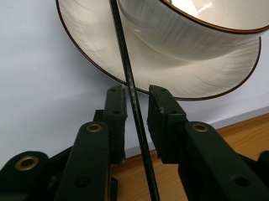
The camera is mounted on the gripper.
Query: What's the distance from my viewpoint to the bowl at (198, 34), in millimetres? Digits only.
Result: 100
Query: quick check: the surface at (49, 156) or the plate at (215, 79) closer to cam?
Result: surface at (49, 156)
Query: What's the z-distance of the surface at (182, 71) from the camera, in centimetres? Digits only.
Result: 16.4
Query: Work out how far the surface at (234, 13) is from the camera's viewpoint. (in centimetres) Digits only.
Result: 14.8
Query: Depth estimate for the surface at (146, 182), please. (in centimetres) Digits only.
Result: 12.2
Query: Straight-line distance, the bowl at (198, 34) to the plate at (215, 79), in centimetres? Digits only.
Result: 6.8
